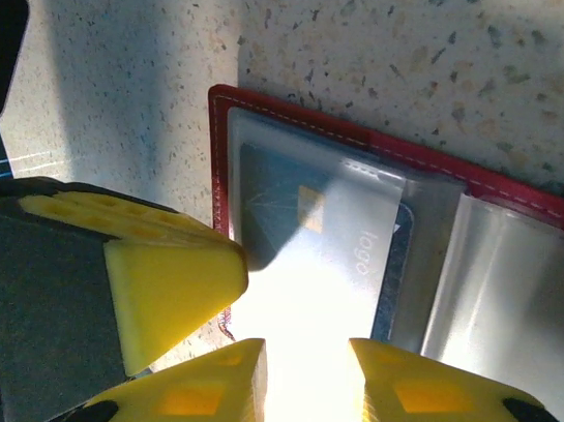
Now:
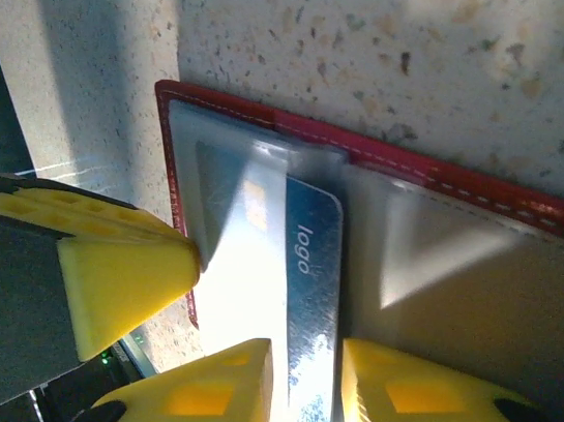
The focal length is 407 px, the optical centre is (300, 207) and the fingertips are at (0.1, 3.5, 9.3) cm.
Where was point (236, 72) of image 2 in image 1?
[333, 101]
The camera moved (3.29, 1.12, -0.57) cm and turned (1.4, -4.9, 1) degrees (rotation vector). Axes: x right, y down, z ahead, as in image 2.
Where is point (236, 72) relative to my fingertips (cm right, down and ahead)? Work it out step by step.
Match in image 1: (333, 101)
Lens distortion: small
Corrected for the turn = (333, 101) rotated by (-1.4, 4.9, -1) degrees = (366, 110)
Disparity in x = 366 - 236 = 130 px
Pixels from centre = 366 - 300 = 66 px
Depth = (focal length * move right - pixels from centre * move ahead) / disparity = (407 * 3.29 - 66 * (-0.57)) / 130 = (1339.03 - (-37.62)) / 130 = 1376.65 / 130 = 10.6 cm
Right of the camera = (x - centre x) * depth / focal length = (236 - 300) * 10.6 / 407 = -1.7 cm
Down from the camera = (y - centre y) * depth / focal length = (72 - 207) * 10.6 / 407 = -3.5 cm
From the fingertips = (right, down, depth) - fingertips = (-1.7, -3.5, 10.6) - (0.1, 3.5, 9.3) = (-1.8, -7.0, 1.3) cm
Between the fingers? no
